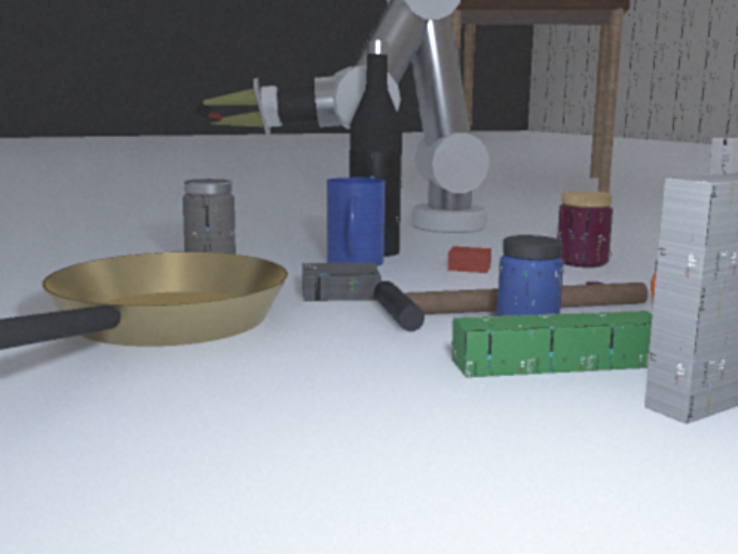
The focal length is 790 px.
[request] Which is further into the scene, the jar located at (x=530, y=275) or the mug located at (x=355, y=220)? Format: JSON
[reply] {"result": "mug"}
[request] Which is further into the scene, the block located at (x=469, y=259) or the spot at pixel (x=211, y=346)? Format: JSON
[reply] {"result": "block located at (x=469, y=259)"}
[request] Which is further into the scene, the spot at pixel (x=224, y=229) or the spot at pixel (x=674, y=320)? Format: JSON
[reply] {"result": "spot at pixel (x=224, y=229)"}
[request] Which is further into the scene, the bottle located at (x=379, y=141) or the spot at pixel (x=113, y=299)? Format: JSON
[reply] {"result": "bottle located at (x=379, y=141)"}
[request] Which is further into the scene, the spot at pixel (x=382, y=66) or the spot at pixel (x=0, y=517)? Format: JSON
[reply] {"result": "spot at pixel (x=382, y=66)"}
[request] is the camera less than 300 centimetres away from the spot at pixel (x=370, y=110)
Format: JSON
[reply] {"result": true}
